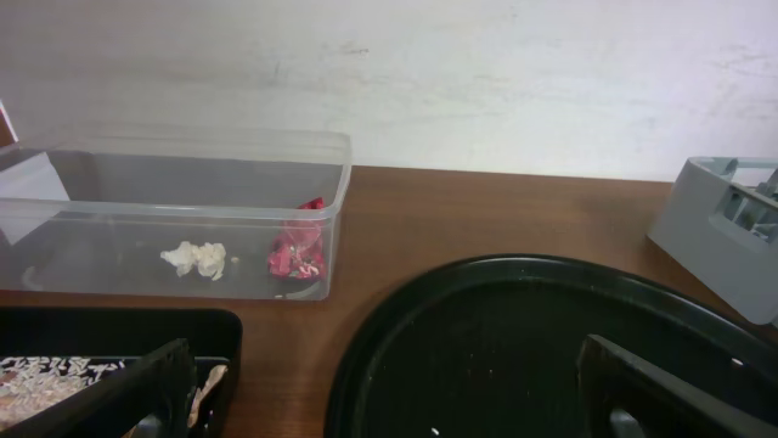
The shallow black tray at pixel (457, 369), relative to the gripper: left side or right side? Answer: Confirmed: right.
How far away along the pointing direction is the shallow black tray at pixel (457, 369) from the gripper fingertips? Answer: About 14.6 centimeters along the axis.
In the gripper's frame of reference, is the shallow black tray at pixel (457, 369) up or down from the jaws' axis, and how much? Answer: 16.0 centimeters down in the tool frame.
